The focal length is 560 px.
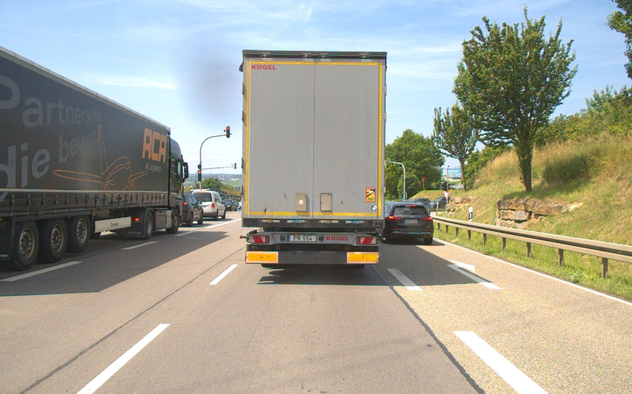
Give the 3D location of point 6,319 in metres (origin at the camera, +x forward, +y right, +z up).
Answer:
(6.82, -3.81, -1.44)

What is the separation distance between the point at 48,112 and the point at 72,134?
111 centimetres

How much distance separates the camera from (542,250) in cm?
1726

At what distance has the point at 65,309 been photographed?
7.42 metres

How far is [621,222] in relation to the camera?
1585 centimetres

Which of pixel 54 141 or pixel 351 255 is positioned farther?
pixel 54 141

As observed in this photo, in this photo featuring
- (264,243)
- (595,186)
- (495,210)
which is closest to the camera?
(264,243)

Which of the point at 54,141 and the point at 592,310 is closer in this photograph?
the point at 592,310

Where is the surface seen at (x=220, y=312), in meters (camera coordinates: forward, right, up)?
(7.43, -1.28, -1.48)

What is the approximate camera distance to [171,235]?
21.6m

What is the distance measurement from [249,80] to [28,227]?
17.6 ft

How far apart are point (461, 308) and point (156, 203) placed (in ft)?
46.3

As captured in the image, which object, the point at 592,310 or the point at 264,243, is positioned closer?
the point at 592,310

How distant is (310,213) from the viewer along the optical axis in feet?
31.6

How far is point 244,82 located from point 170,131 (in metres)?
12.5

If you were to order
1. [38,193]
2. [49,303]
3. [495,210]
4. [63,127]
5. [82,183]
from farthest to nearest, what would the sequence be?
[495,210] > [82,183] > [63,127] > [38,193] > [49,303]

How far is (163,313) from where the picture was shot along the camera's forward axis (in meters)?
7.29

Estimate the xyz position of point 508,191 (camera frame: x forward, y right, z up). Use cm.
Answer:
(2595, 900, 25)

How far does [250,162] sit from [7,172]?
14.6 ft

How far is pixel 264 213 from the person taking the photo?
31.5ft

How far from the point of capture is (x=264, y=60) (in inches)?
380

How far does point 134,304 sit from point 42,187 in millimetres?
5147

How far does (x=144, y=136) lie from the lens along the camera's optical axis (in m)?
18.3
